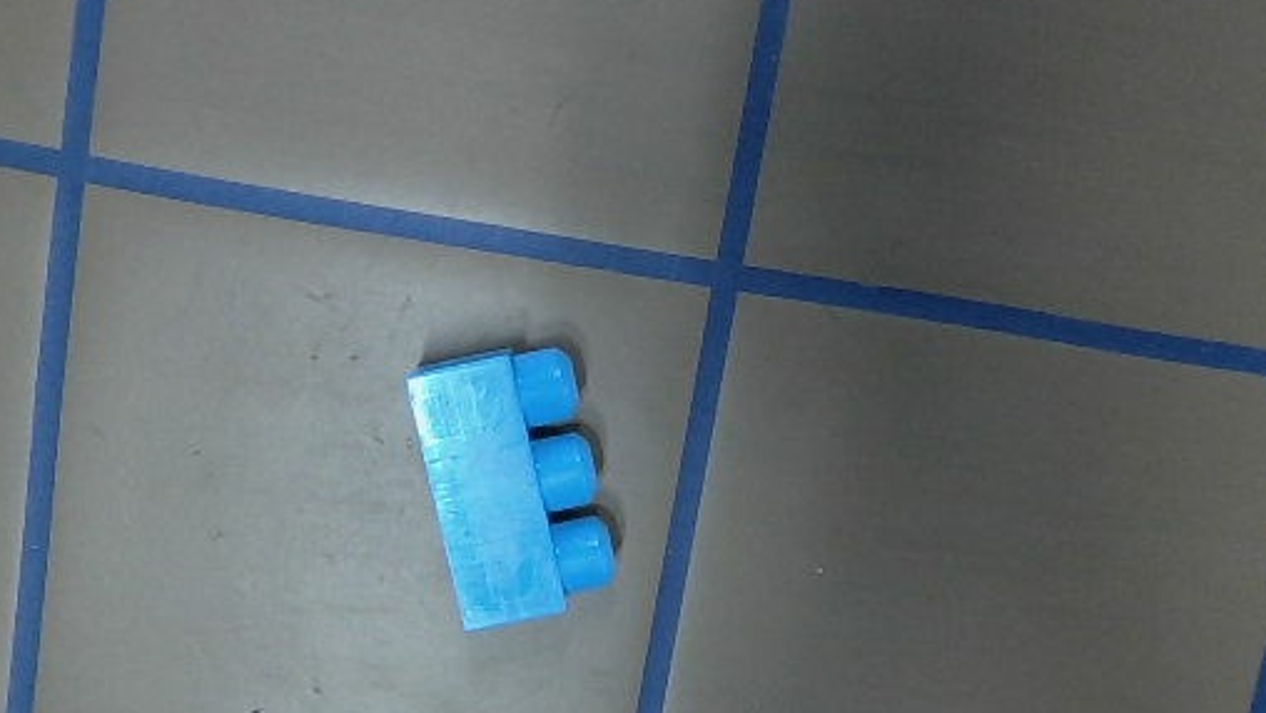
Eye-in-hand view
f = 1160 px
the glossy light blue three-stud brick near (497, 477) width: 6 cm
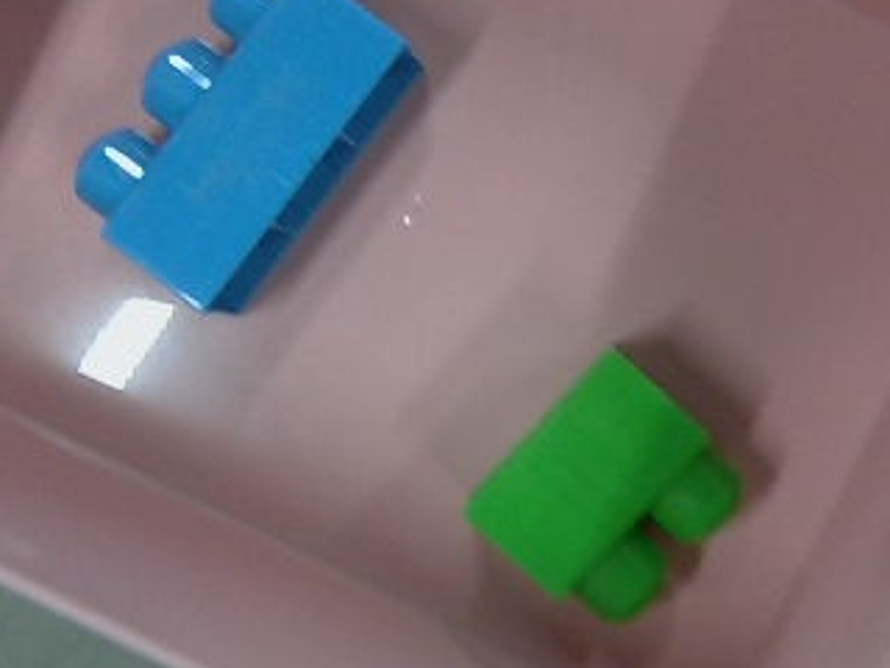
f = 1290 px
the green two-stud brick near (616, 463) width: 6 cm
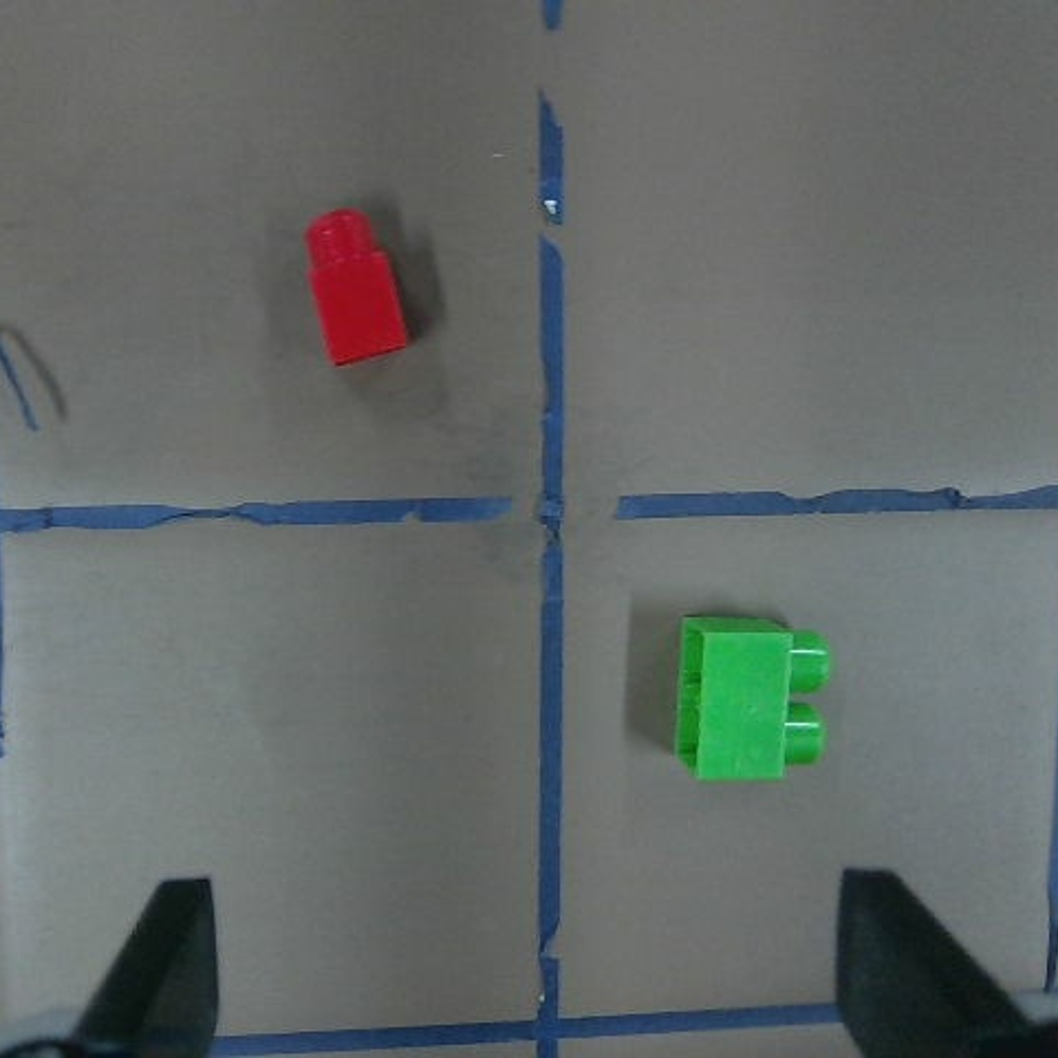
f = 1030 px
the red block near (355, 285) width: 3 cm
